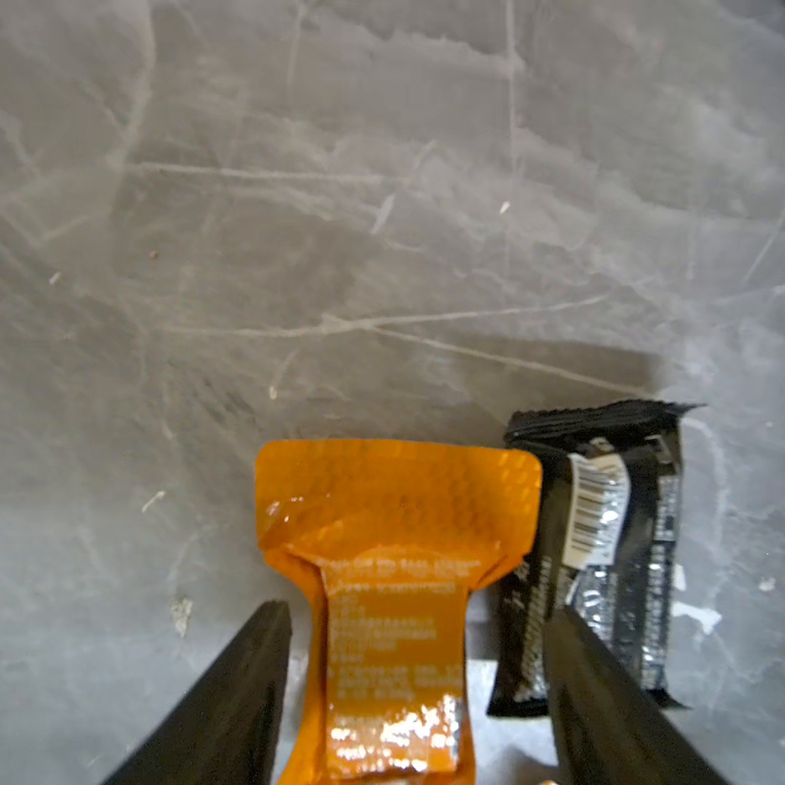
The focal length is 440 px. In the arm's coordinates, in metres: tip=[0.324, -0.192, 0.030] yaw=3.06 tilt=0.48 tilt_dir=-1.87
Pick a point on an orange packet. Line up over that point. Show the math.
Orange packet: pixel (394, 527)
Spot straight below the gripper: (405, 612)
Error right in the picture ≈ -0.002 m
Error up in the picture ≈ 0.017 m
Picture right, in the arm's axes = (cos(yaw), sin(yaw)) = (cos(3.06), sin(3.06)) = (-0.997, 0.082)
Picture up, in the arm's axes = (-sin(yaw), cos(yaw)) = (-0.082, -0.997)
Move = error right × picture right + error up × picture up = -0.002 × (-0.997, 0.082) + 0.017 × (-0.082, -0.997) = (0.001, -0.017) m
Target = tip + move = (0.324, -0.192) + (0.001, -0.017) = (0.325, -0.209) m
Distance to move = √(0.001² + (-0.017)²) = 0.017 m
Lined up before the move (within 0.02 m)? 0.017 < 0.02, so yes
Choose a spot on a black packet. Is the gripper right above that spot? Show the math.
Black packet: pixel (599, 562)
Spot straight below the gripper: (405, 612)
Error right in the picture ≈ 0.046 m
Error up in the picture ≈ 0.009 m
Picture right, in the arm's axes = (cos(yaw), sin(yaw)) = (cos(3.06), sin(3.06)) = (-0.997, 0.082)
Picture up, in the arm's axes = (-sin(yaw), cos(yaw)) = (-0.082, -0.997)
Move = error right × picture right + error up × picture up = 0.046 × (-0.997, 0.082) + 0.009 × (-0.082, -0.997) = (-0.047, -0.005) m
Target = tip + move = (0.324, -0.192) + (-0.047, -0.005) = (0.277, -0.197) m
Distance to move = √((-0.047)² + (-0.005)²) = 0.047 m
Lined up (within 0.02 m)? 0.047 ≥ 0.02, so no
